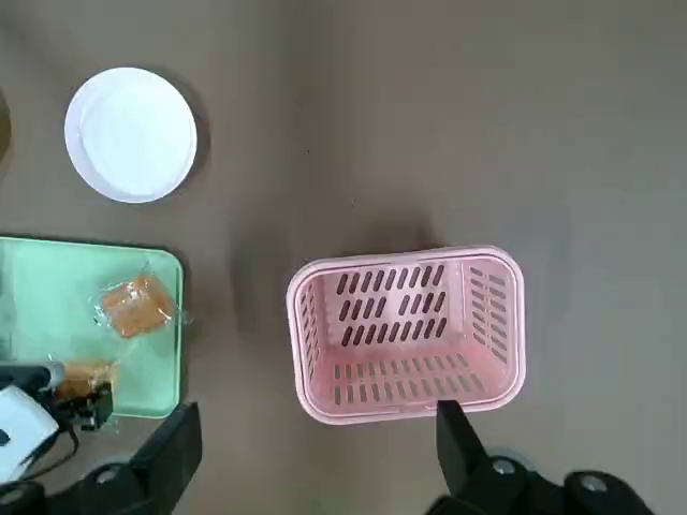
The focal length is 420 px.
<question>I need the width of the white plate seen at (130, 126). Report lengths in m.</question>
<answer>0.185 metres</answer>
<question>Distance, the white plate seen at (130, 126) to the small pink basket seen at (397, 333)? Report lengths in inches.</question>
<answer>19.5 inches</answer>
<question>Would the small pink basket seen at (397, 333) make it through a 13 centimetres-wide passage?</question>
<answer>no</answer>
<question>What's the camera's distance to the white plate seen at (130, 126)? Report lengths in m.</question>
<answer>0.590 metres</answer>
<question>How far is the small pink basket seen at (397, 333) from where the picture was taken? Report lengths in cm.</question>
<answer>64.3 centimetres</answer>
